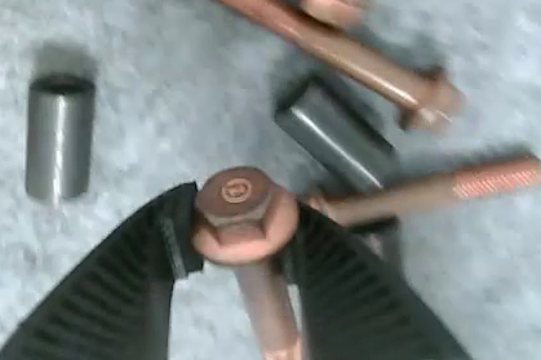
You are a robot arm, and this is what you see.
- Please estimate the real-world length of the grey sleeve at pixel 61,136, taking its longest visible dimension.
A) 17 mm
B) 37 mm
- B)
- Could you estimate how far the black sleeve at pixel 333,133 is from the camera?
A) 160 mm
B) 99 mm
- A)
